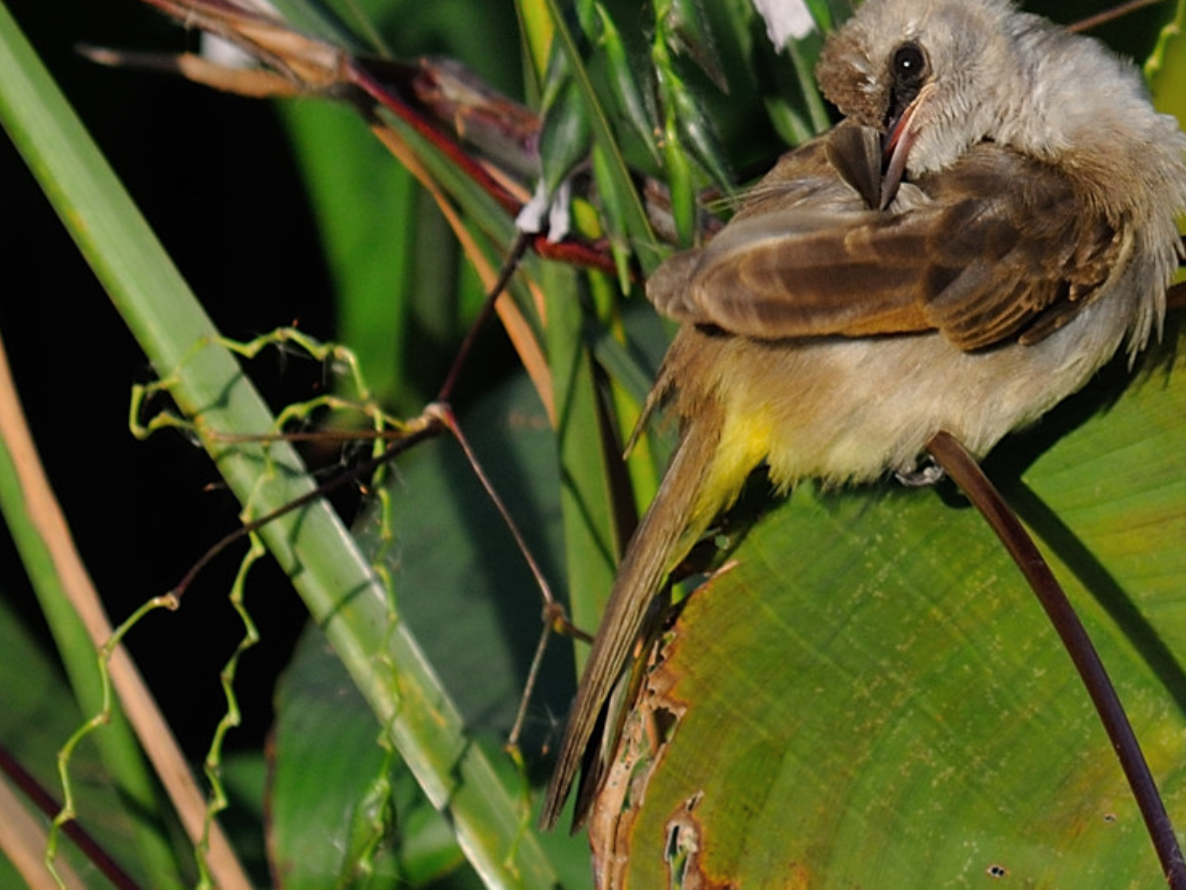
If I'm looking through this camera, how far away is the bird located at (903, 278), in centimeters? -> approx. 35.2 cm
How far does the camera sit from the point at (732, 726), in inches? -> approx. 13.2 in
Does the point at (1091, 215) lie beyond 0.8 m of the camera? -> nope
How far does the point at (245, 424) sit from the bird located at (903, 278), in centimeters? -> approx. 11.2 cm
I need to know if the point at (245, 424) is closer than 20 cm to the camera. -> nope
